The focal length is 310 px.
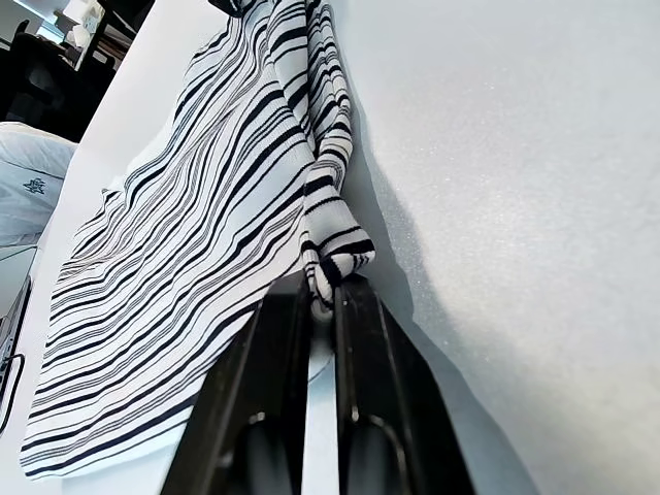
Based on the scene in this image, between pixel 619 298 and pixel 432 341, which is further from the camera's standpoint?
pixel 432 341

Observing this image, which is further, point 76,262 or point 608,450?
point 76,262

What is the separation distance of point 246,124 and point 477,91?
0.368ft

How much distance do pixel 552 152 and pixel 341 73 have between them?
0.098 m

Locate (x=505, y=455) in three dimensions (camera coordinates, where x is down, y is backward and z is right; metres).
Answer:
(0.043, -0.071, 0.039)

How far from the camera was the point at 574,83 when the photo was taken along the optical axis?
0.273 ft

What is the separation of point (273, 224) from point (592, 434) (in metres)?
0.116

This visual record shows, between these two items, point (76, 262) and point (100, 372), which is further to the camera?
point (76, 262)

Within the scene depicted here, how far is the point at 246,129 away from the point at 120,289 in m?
0.157

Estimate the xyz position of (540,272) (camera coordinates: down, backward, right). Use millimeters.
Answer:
(2, -76, 50)

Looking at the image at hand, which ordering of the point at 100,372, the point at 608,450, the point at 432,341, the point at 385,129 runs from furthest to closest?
the point at 100,372, the point at 385,129, the point at 432,341, the point at 608,450

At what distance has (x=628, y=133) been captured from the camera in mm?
73

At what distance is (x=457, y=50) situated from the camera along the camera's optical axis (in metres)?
0.112

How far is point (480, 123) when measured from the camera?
0.097 m

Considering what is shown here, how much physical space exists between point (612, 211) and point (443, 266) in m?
0.039

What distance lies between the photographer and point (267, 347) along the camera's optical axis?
0.063m

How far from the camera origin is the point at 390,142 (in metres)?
0.116

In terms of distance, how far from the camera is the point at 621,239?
0.068 meters

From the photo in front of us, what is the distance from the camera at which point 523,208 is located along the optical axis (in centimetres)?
8.2

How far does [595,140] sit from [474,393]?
69 millimetres

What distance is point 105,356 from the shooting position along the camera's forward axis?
8.24 inches

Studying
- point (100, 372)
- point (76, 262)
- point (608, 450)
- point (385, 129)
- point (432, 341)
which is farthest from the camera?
point (76, 262)

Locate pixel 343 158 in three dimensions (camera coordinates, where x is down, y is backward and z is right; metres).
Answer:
(-0.041, -0.120, 0.004)
